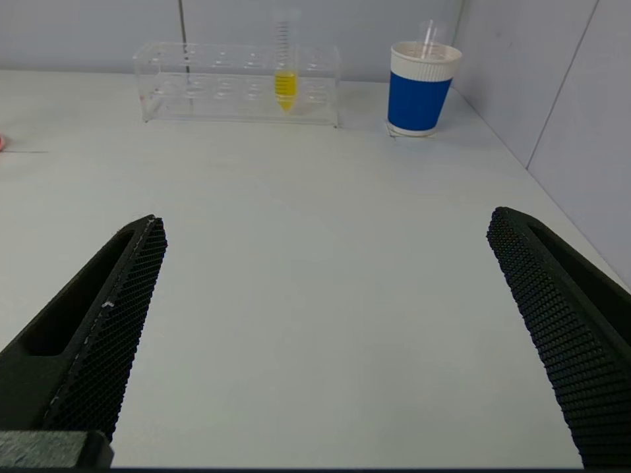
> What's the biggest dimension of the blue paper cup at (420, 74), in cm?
8.8 centimetres
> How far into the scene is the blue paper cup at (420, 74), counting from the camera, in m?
0.453 metres
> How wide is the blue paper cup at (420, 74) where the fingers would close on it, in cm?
6.1 centimetres
